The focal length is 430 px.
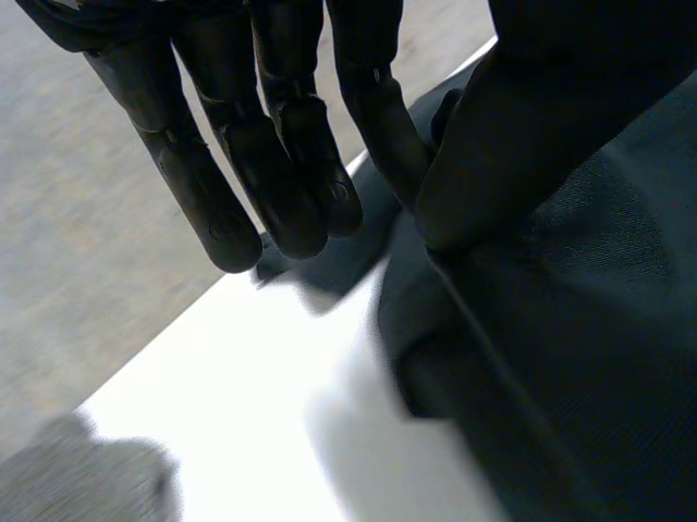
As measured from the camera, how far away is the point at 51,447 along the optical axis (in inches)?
9.30

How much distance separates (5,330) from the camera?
19.28 inches

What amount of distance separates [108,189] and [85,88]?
0.116 metres

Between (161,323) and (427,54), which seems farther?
(427,54)

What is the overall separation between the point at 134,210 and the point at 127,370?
0.196 meters

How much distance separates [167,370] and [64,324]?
7.17 inches

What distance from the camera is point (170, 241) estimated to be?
54.8 cm

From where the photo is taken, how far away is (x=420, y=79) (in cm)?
66.1

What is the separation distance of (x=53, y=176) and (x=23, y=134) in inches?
2.05

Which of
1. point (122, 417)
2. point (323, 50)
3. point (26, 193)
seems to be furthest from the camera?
point (323, 50)

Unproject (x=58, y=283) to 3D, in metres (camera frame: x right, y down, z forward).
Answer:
(-0.346, 0.022, 0.504)

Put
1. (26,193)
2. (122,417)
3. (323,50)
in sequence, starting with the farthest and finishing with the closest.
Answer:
(323,50)
(26,193)
(122,417)

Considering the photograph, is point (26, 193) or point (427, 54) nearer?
point (26, 193)

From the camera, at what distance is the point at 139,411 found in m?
0.390

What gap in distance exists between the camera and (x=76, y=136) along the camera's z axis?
0.492 metres

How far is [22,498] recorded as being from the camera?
0.690ft

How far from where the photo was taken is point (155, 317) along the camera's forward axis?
553mm

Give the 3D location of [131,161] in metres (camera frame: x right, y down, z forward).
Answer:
(-0.266, -0.126, 0.518)

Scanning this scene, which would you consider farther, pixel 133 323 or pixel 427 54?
pixel 427 54

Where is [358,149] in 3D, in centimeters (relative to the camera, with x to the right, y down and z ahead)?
(1.4, -17.2, 63.5)

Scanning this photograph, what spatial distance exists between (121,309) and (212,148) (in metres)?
0.236

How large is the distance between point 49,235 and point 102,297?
0.093m

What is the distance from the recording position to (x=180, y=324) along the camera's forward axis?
53.0cm
